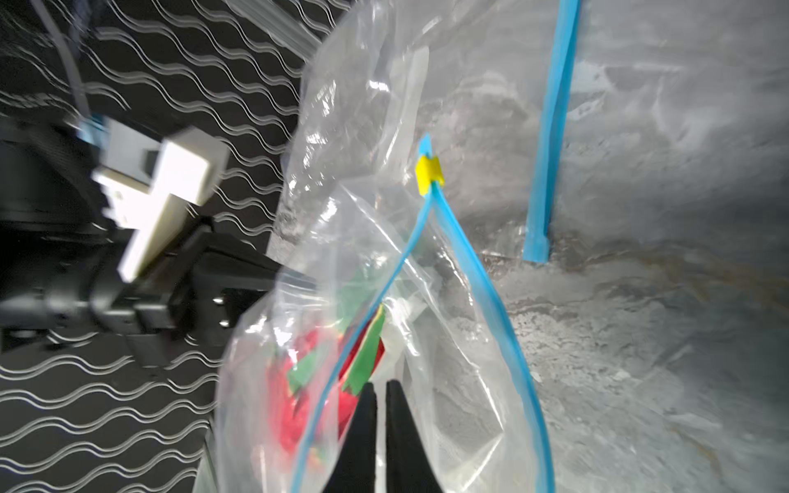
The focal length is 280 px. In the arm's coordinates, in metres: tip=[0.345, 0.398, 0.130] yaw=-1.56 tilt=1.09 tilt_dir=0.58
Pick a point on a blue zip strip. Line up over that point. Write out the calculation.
Blue zip strip: pixel (563, 55)
Spot straight below the gripper: (518, 383)
Error right in the image ≈ 0.067 m
Error up in the image ≈ 0.198 m
Image right, in the arm's axes = (cos(yaw), sin(yaw)) = (cos(-1.56), sin(-1.56)) = (0.011, -1.000)
Image up, in the arm's axes = (-sin(yaw), cos(yaw)) = (1.000, 0.011)
Move = error right * image right + error up * image up = 0.067 * (0.011, -1.000) + 0.198 * (1.000, 0.011) = (0.199, -0.065) m
Goal = tip + move = (0.345, 0.398) + (0.199, -0.065) = (0.544, 0.333) m
Length of the move = sqrt(0.199^2 + (-0.065)^2) = 0.209 m
Lined up before moving (within 0.02 m)? 0.209 >= 0.02, so no
